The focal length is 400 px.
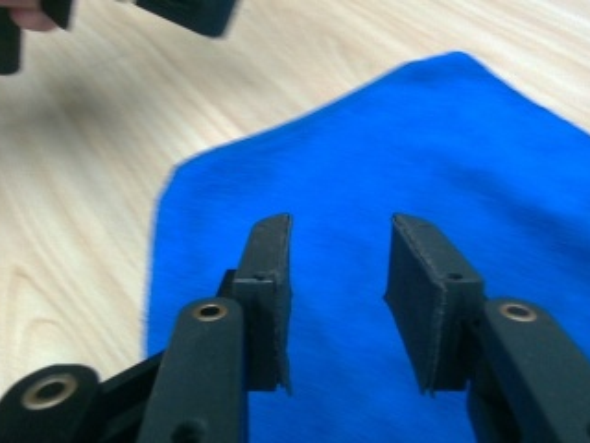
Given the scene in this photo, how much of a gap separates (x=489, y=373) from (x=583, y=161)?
195 millimetres

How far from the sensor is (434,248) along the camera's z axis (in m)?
0.086

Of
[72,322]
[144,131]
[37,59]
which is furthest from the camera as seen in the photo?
[37,59]

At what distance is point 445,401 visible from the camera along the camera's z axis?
14.3cm

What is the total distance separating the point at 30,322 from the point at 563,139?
0.280 m

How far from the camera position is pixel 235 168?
8.58 inches

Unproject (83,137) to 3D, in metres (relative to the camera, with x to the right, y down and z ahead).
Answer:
(-0.123, -0.049, 0.237)

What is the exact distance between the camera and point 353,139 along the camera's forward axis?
0.739 feet

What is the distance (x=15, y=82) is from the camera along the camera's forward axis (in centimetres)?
27.1

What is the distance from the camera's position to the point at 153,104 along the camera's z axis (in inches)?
9.94

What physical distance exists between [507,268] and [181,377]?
0.529 feet

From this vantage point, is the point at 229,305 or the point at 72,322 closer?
the point at 229,305

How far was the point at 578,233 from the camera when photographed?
18.1 centimetres

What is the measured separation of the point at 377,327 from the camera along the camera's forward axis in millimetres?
160

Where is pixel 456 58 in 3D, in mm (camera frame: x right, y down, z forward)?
(107, -108, 260)

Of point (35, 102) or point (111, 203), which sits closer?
point (111, 203)

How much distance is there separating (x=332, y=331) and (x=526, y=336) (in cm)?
10.6

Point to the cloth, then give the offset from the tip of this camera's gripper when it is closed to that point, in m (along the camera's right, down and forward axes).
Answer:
[472, 185], offset (0.078, -0.025, 0.089)
